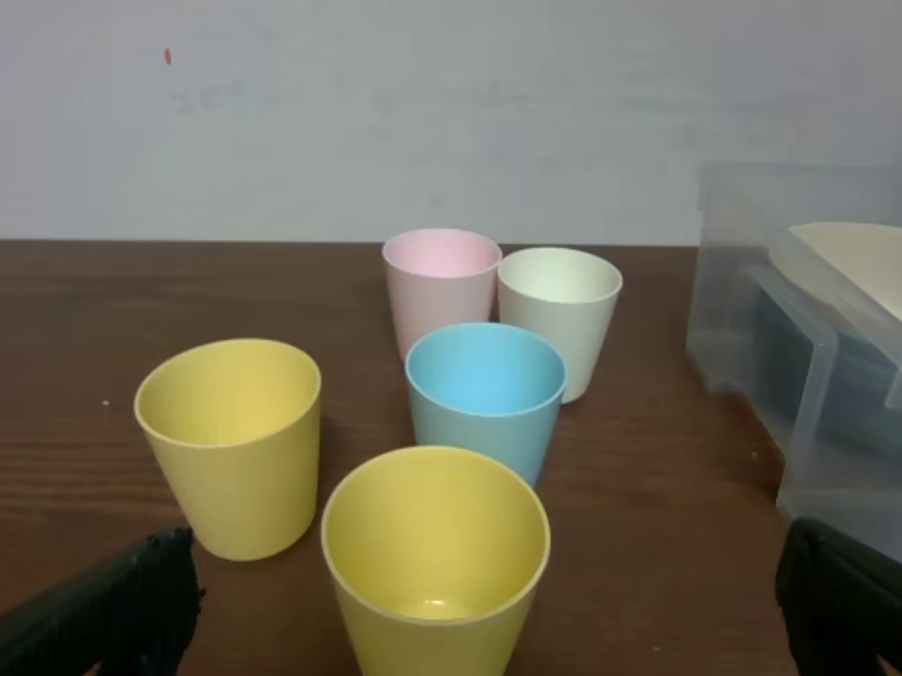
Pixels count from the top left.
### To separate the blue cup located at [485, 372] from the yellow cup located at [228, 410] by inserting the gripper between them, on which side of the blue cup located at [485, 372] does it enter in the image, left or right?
left

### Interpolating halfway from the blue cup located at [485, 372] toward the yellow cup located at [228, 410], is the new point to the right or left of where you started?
left

